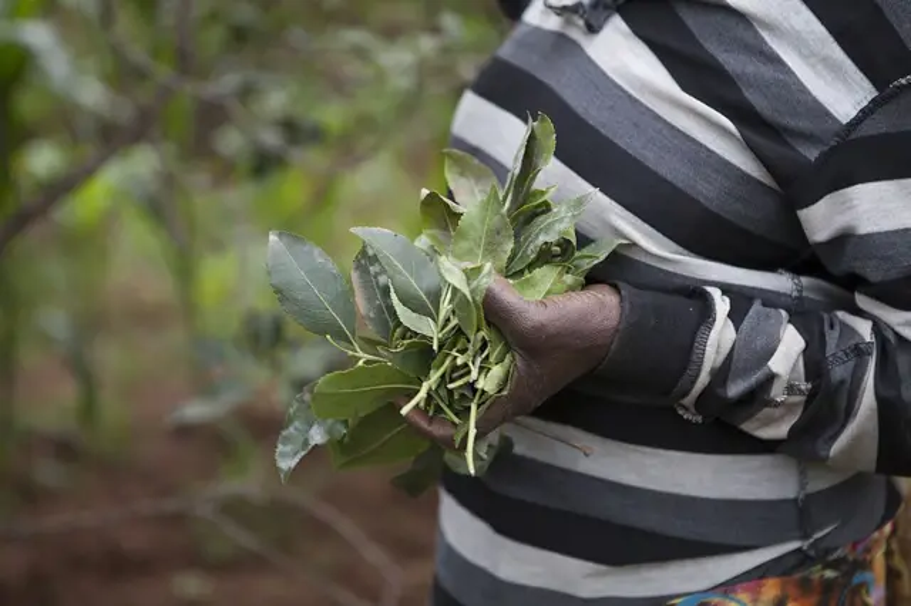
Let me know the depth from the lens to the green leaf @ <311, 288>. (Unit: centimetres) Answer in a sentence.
Seen from the camera, the green leaf @ <311, 288> lies at a depth of 116.0 centimeters.
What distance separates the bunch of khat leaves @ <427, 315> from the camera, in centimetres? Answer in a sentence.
Seen from the camera, the bunch of khat leaves @ <427, 315> lies at a depth of 112.6 centimeters.
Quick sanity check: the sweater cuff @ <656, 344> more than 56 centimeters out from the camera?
yes
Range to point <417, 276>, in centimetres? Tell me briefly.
The camera sees point <417, 276> at a depth of 112.3 centimeters.
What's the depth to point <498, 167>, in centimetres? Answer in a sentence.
Seen from the camera, point <498, 167> lies at a depth of 127.2 centimeters.
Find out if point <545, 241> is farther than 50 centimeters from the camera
yes
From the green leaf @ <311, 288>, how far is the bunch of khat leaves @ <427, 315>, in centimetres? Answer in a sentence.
The actual distance between the green leaf @ <311, 288> and the bunch of khat leaves @ <427, 315> is close to 8.3 centimeters.
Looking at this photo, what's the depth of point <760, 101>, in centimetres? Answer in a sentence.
From where the picture was taken, point <760, 101> is about 117.3 centimeters away.
